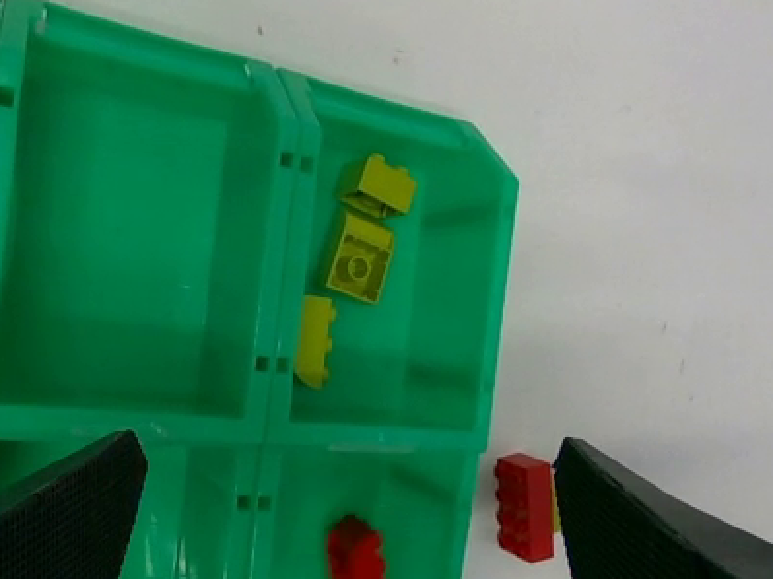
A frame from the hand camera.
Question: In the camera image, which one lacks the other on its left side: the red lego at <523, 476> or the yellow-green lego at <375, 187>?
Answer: the yellow-green lego

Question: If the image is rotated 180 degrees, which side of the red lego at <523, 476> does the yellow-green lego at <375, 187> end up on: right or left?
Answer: right

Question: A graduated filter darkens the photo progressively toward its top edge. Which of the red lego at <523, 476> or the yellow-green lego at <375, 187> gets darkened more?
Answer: the yellow-green lego

